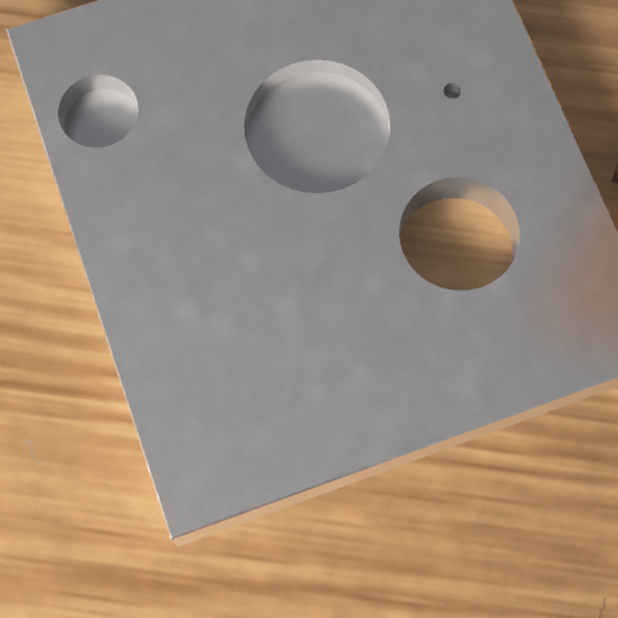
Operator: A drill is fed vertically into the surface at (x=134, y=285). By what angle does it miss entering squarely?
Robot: 0°
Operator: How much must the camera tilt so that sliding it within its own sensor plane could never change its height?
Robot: 17°
